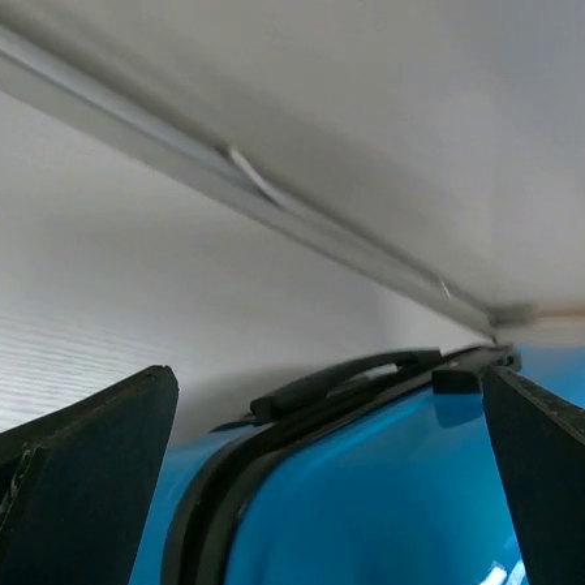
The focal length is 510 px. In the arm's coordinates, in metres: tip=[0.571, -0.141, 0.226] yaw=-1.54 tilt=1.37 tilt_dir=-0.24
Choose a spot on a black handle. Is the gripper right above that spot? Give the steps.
Black handle: pixel (312, 387)
Going straight down, the gripper lands at: (28, 430)
Offset right in the picture ≈ 0.090 m
Offset up in the picture ≈ 0.023 m
Picture right, in the arm's axes = (cos(yaw), sin(yaw)) = (cos(-1.54), sin(-1.54)) = (0.031, -1.000)
Picture up, in the arm's axes = (-sin(yaw), cos(yaw)) = (1.000, 0.031)
Move = offset right · picture right + offset up · picture up = 0.090 · (0.031, -1.000) + 0.023 · (1.000, 0.031) = (0.026, -0.089) m
Goal = tip + move = (0.571, -0.141) + (0.026, -0.089) = (0.597, -0.230) m
Length of the move = √(0.026² + (-0.089)²) = 0.093 m
Lined up (within 0.02 m)? 0.093 ≥ 0.02, so no
